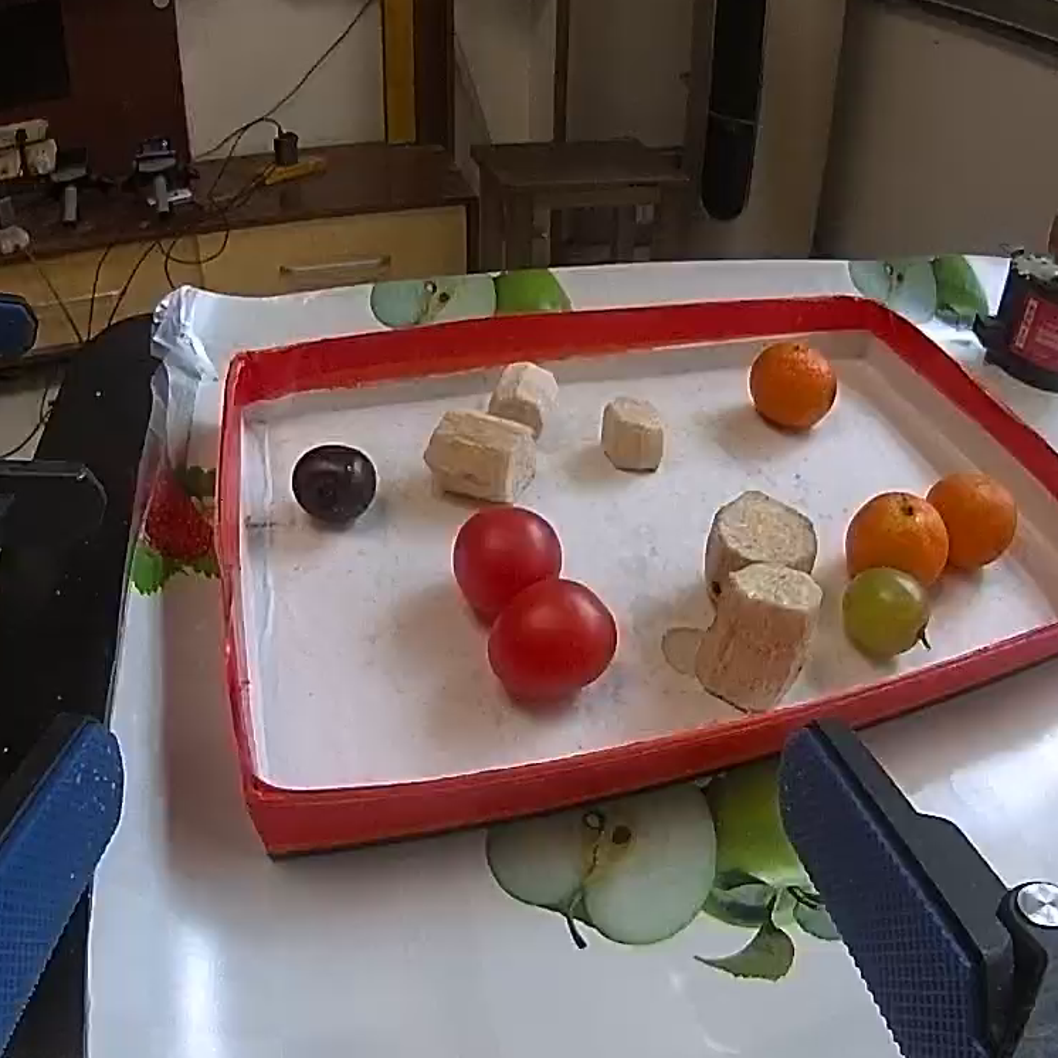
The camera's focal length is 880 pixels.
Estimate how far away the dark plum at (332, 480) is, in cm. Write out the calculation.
Actual size ≈ 2.8 cm
Endpoints: (304, 452), (364, 512)
Size in pixels = √((364 − 304)² + (512 − 452)²) = 85 px
Depth = focal length × actual size / size in pixels = 880 × 2.8 / 85 = 29.0 cm
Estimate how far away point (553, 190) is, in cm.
154.5
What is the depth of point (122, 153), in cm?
192.8
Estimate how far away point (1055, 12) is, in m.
1.292
